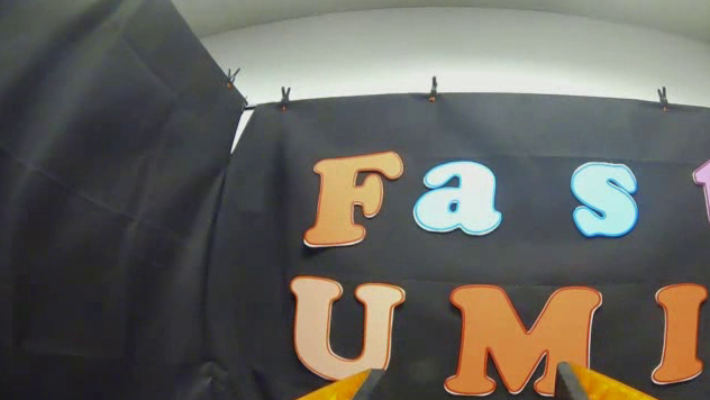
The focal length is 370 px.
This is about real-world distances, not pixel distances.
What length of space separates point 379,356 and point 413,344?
90 millimetres

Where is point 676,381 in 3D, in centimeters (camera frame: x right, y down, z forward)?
(62.1, 44.4, 42.0)

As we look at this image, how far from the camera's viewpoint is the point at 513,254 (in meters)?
0.656

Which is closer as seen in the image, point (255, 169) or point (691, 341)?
point (691, 341)

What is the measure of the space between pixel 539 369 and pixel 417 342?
0.840 ft

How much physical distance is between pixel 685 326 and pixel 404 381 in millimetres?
609

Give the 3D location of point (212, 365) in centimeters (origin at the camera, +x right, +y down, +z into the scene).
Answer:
(-40.6, 47.1, 80.0)

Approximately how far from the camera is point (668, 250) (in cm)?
51.8

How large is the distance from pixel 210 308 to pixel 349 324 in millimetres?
381

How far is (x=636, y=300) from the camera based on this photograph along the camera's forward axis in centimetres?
52.0

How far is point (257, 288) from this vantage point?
33.88 inches

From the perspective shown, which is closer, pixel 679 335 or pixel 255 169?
pixel 679 335

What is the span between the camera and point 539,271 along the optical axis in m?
0.626

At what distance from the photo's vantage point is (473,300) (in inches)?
25.43

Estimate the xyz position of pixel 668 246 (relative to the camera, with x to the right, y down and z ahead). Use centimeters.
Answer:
(62.9, 11.2, 52.0)

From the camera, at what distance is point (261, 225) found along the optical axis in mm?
909

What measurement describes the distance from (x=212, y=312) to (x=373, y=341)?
430 mm

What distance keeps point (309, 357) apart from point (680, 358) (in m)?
0.822

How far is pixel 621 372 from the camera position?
0.488 metres

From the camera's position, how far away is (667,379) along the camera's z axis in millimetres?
430
